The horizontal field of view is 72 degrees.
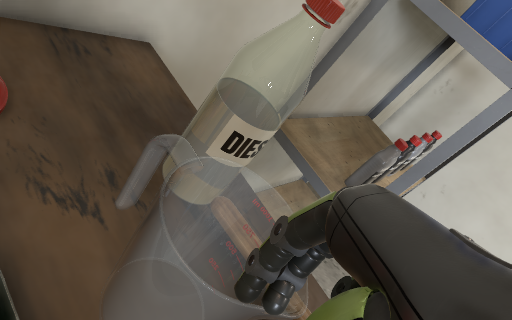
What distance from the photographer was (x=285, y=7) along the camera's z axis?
0.784 m

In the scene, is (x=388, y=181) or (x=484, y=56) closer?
(x=484, y=56)

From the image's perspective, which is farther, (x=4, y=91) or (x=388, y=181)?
(x=388, y=181)

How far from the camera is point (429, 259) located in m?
0.086

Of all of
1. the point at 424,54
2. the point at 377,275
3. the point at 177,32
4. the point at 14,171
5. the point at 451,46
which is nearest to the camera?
the point at 377,275

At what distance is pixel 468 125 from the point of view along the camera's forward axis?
866mm

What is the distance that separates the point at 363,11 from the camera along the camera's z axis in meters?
0.990

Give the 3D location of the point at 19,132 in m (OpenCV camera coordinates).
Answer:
(-0.241, -0.028, 0.361)

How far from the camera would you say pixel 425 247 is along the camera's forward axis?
91 millimetres

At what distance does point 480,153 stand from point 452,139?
53.64 inches

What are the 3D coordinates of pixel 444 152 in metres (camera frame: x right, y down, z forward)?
(0.482, -0.019, 0.905)

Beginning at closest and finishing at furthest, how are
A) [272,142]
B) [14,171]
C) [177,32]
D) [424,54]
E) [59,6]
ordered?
[14,171] → [59,6] → [177,32] → [272,142] → [424,54]

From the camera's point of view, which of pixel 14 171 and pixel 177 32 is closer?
pixel 14 171

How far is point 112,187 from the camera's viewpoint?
38.2cm

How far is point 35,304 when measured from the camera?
0.271m

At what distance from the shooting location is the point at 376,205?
4.60 inches

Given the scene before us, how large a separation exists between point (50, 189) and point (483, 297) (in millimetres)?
362

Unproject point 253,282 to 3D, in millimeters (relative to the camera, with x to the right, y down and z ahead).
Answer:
(-1, 64, 184)

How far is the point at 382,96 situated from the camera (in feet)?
5.939

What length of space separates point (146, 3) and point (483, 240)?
221.9cm

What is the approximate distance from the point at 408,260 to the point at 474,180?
230.4cm

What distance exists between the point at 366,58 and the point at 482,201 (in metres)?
1.312

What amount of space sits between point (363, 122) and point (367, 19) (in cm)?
86.0
